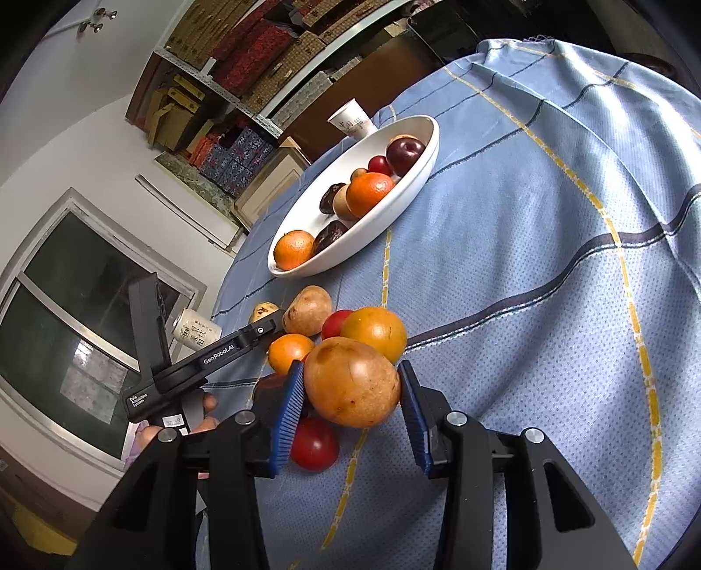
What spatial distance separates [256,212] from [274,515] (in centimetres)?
166.9

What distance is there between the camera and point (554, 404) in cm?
7.6

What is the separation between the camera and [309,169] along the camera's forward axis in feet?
2.149

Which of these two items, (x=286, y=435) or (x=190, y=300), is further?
(x=190, y=300)

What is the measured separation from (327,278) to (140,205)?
1.610 meters

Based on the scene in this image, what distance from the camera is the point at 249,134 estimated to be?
1.300 metres

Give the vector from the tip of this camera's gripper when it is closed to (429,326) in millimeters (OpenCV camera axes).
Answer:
(44, -21, 23)

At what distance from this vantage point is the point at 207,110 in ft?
4.036

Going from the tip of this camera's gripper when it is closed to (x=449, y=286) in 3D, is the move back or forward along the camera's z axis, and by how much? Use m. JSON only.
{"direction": "forward", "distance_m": 0.027}

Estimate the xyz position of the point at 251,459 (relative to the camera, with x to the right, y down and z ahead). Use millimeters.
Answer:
(-28, 44, 61)

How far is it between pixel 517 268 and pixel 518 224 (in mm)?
33

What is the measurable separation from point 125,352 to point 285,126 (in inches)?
58.69

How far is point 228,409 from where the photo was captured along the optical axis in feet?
0.924

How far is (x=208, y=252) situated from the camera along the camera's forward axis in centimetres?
147.3

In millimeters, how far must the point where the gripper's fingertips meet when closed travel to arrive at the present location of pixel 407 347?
42

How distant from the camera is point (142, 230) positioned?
1.159 metres

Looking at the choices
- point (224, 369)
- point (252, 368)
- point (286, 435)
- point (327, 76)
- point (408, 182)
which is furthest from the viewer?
point (327, 76)

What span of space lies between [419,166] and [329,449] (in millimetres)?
202

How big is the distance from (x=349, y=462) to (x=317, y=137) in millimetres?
1449

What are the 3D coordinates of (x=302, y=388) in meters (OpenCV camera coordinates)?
(-0.021, 0.038, 0.110)

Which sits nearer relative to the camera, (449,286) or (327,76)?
(449,286)

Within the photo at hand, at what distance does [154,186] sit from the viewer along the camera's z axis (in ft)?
4.028

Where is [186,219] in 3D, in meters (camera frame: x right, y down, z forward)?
(-1.026, -0.489, 1.388)

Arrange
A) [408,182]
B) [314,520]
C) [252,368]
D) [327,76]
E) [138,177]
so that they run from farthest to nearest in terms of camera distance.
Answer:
[138,177]
[327,76]
[252,368]
[408,182]
[314,520]

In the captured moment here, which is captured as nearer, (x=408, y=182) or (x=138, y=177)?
(x=408, y=182)

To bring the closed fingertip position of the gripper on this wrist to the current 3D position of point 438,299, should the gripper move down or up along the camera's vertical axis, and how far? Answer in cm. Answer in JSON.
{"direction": "up", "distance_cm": 3.6}

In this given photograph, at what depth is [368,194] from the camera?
0.209 meters
